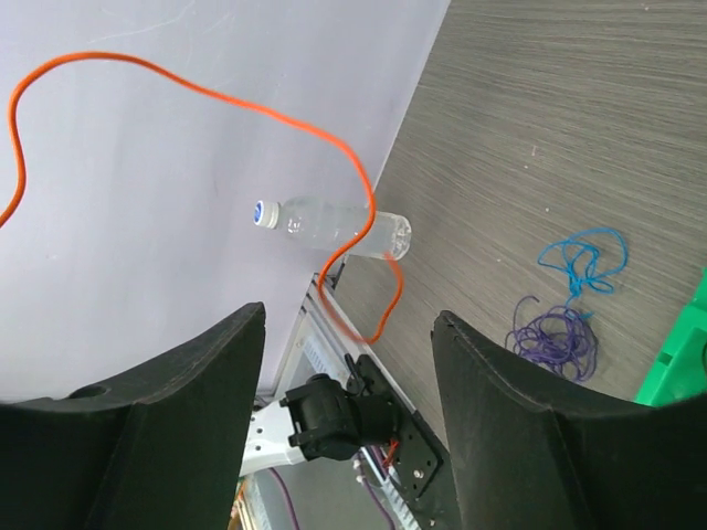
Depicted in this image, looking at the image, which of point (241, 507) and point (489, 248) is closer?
point (489, 248)

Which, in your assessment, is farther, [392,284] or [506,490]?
[392,284]

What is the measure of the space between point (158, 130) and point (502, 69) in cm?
43.9

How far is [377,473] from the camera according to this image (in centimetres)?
58.9

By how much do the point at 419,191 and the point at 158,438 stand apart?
550 millimetres

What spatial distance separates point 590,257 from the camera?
38.5 cm

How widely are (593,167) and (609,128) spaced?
0.035 meters

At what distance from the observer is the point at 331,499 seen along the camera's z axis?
67.0cm

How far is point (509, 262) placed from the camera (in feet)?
1.495

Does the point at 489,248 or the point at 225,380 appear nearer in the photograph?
the point at 225,380

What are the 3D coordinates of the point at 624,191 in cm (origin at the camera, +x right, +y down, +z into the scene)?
(23.0, -6.2, 36.6)

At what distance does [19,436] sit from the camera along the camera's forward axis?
1.76 inches

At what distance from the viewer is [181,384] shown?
0.262 feet

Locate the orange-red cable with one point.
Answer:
(221,94)

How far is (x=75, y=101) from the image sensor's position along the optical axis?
0.515 m

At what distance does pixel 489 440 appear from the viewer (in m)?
0.085

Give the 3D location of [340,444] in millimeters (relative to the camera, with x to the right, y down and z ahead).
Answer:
(-16, 202, 484)

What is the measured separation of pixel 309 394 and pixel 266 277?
30.7 centimetres
